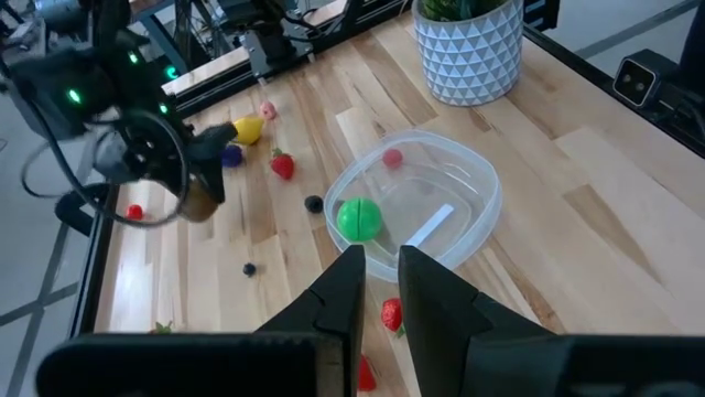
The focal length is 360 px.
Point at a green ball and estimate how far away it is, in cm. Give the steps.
Pixel: (358, 213)
Opposite edges: (337, 219), (381, 219)
Apparent size = 381 − 337 = 44 px
Real size ≈ 4.8 cm
Depth = focal length × real size ÷ apparent size = 360 × 4.8 ÷ 44 = 39.3 cm
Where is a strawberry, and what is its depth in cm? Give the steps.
Pixel: (388, 312)
Opposite edges: (390, 299), (393, 331)
Apparent size = √((393 − 390)² + (331 − 299)²) = 32 px
Real size ≈ 2.9 cm
Depth = focal length × real size ÷ apparent size = 360 × 2.9 ÷ 32 = 32.6 cm
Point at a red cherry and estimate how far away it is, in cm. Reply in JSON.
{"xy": [136, 207], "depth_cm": 56.1}
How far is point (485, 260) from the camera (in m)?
0.359
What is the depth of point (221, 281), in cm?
44.4
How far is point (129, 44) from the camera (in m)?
0.336
